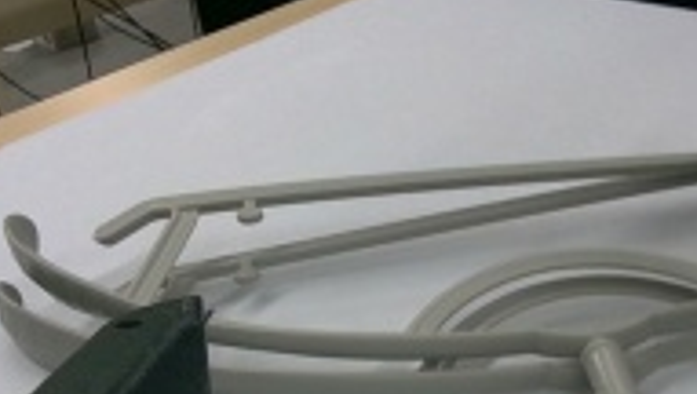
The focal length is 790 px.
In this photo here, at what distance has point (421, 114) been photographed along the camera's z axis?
1.486 ft

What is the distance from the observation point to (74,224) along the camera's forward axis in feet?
1.272

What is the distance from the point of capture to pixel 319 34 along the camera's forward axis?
0.583 m

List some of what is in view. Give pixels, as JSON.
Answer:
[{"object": "hangers", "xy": [384, 344]}]

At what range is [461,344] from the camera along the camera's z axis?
0.815 feet

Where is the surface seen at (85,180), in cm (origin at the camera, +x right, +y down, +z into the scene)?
(-13.5, -0.7, 42.7)

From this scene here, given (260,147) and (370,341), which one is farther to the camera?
(260,147)

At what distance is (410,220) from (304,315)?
61mm

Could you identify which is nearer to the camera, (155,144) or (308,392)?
(308,392)

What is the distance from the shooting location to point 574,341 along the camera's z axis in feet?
0.791

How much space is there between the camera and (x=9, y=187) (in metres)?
0.427

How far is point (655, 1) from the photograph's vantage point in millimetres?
1057

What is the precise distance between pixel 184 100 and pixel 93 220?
0.137 m

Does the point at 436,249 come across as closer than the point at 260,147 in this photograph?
Yes

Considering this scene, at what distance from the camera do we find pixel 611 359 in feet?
0.762

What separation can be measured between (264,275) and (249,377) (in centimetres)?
7.3

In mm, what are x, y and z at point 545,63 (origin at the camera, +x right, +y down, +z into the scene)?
(124, -83, 497)
